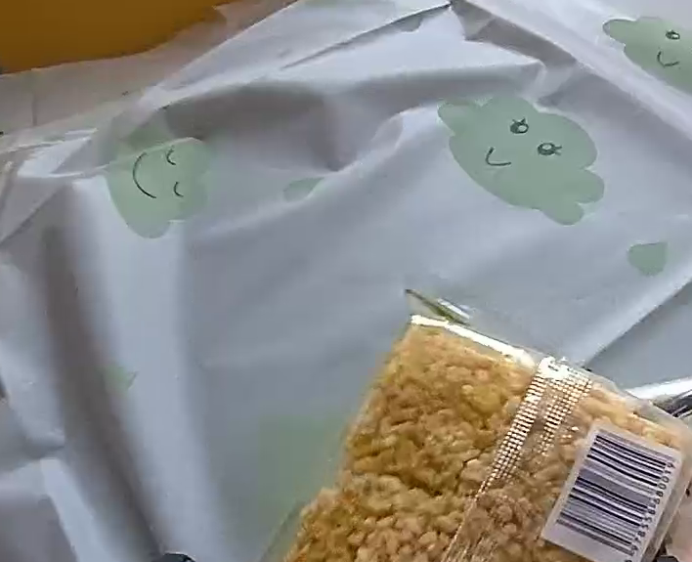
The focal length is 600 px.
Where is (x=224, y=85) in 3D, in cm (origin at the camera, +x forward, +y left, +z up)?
(23.6, 5.1, 8.1)

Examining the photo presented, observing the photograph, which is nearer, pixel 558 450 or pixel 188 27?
pixel 558 450

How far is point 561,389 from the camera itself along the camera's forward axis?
113mm

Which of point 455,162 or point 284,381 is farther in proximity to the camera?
point 455,162

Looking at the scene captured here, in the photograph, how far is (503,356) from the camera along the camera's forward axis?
12.2cm

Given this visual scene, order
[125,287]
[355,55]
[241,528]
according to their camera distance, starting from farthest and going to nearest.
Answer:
[355,55]
[125,287]
[241,528]

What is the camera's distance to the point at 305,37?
251mm

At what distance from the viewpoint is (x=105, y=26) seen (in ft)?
2.140

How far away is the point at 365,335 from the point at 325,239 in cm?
3.7

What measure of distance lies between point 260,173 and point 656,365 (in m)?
0.143

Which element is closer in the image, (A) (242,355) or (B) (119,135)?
(A) (242,355)

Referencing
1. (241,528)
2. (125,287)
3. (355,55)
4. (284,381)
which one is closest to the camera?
(241,528)

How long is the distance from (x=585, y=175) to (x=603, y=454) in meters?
0.101

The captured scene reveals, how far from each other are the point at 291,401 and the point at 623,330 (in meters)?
0.088

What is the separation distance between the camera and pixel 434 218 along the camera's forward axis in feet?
0.585

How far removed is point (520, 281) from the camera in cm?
15.9

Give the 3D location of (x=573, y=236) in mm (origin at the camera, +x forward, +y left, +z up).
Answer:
(163, -64, 14)

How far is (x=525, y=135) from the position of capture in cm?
18.9

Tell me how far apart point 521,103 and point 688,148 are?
0.059 metres

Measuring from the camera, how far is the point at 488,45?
0.721 ft

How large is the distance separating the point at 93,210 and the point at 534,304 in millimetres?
152

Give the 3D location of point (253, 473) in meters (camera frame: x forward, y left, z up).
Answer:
(0.145, 0.024, -0.048)

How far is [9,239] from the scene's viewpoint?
0.208m
